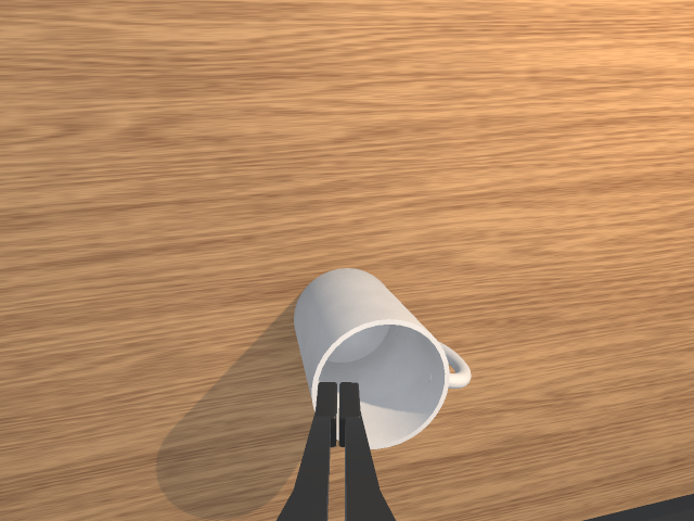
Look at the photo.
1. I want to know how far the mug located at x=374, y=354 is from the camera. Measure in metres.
0.368 metres.
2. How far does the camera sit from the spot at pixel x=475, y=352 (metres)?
0.399 metres.
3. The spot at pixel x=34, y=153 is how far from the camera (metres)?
0.292 metres.
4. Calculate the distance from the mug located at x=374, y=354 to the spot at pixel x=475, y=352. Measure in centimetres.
9.7 centimetres.
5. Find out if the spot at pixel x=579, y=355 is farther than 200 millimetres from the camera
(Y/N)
Y.
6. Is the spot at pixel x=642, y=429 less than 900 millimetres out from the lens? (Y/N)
Y.
